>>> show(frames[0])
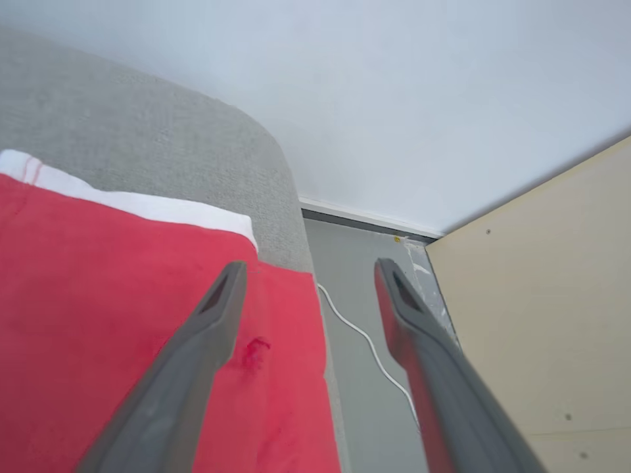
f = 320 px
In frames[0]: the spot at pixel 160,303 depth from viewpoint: 6 inches
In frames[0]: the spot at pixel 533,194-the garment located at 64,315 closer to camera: The garment located at 64,315
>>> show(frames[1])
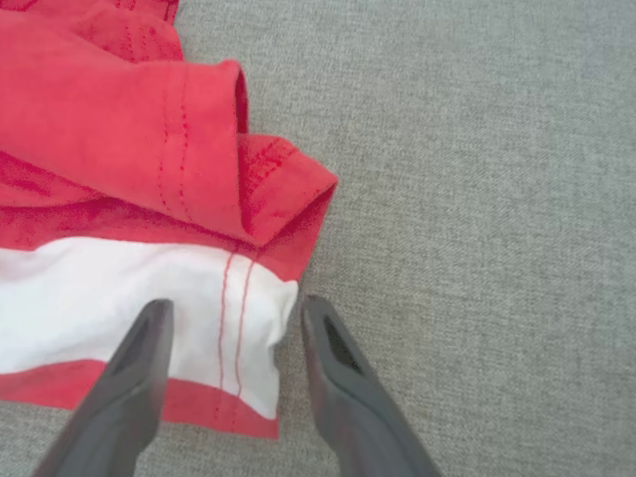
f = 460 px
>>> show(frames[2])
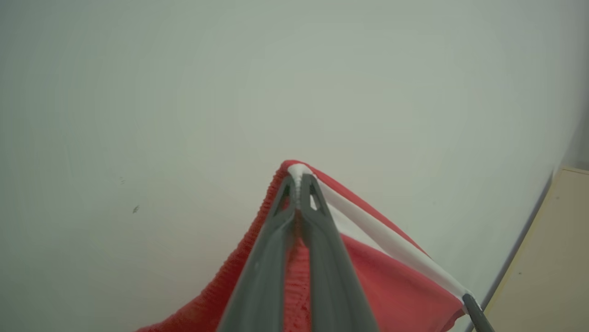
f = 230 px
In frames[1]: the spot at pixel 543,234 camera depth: 6 inches
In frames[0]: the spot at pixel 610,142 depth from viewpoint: 27 inches
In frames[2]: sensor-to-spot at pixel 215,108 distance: 10 inches
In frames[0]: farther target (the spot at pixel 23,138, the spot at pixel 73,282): The spot at pixel 23,138
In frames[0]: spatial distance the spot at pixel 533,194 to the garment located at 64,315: 36 inches
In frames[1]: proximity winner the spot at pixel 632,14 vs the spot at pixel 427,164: The spot at pixel 427,164
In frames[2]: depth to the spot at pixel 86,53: 8 inches
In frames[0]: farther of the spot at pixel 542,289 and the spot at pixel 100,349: The spot at pixel 542,289
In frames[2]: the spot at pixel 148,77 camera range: 9 inches
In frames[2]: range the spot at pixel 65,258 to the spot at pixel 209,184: 6 inches
